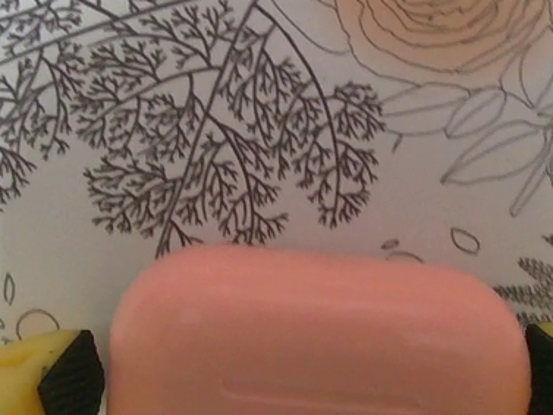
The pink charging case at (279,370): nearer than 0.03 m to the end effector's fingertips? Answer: Yes
